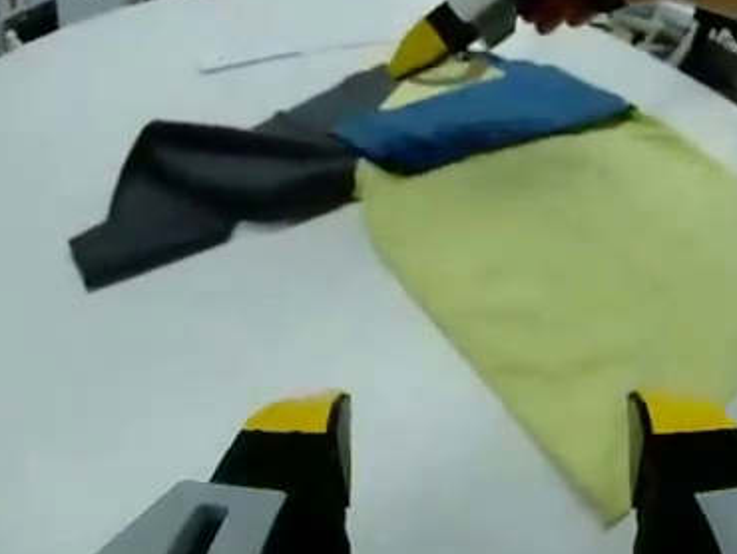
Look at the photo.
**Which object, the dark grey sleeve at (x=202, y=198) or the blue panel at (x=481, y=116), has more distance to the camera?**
The blue panel

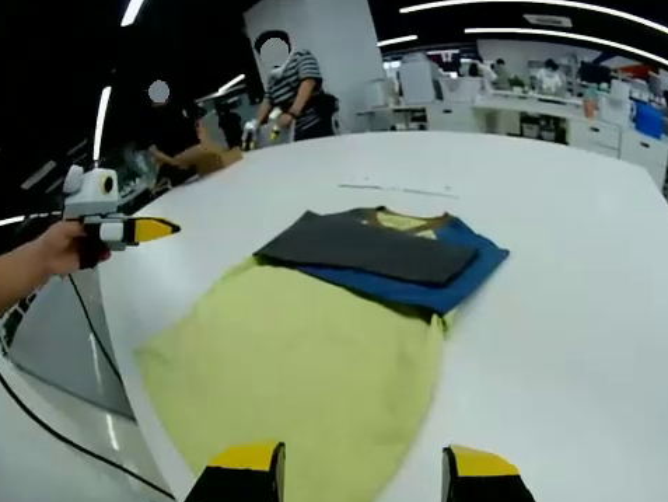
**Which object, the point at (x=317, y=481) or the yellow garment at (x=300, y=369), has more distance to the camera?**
The yellow garment at (x=300, y=369)

